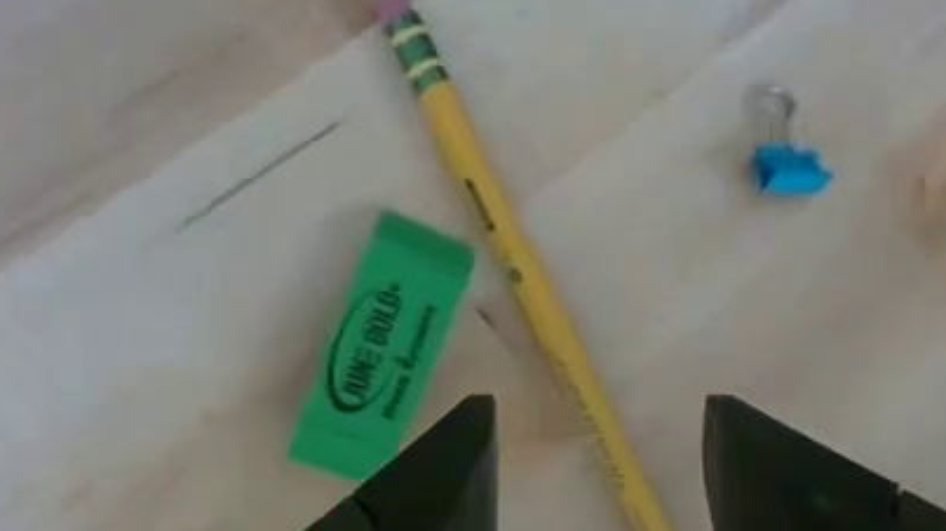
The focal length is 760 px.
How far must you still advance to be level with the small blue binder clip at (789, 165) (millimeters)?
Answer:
~66 mm
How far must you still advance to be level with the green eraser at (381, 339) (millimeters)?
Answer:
~29 mm
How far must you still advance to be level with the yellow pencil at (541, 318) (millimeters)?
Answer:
~44 mm
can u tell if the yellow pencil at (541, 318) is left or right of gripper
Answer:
left
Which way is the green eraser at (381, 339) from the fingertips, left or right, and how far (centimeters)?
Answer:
left by 4.0 cm
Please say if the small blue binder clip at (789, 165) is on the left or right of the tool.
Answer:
right
